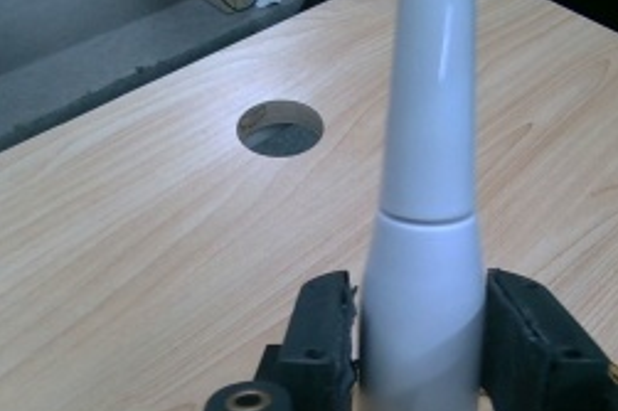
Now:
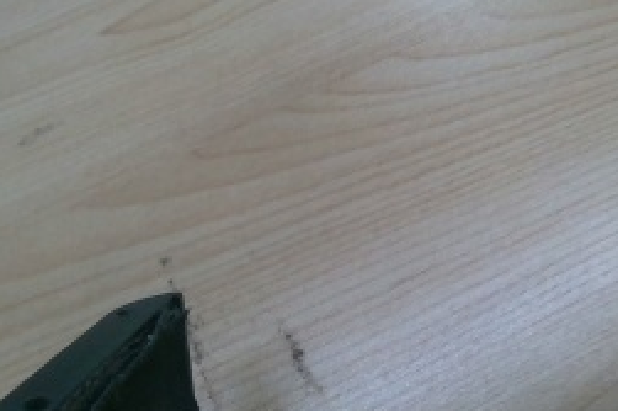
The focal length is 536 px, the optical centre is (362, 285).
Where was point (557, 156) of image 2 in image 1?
out of view
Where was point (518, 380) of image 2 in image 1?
out of view
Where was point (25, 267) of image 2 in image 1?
out of view
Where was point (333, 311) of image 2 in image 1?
out of view
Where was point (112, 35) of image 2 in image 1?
out of view
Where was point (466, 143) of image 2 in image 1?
out of view
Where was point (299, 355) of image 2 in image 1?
out of view
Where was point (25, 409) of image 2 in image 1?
on the gripper
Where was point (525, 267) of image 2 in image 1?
out of view
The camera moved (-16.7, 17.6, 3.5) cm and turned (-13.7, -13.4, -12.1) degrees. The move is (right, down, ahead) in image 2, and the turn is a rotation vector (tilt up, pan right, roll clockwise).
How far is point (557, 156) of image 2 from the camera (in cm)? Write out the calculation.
In image 1: out of view, so can't triangulate
Depth by eye: about 13.7 cm
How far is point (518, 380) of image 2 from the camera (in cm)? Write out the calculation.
In image 1: out of view, so can't triangulate
Depth by eye: about 11.8 cm
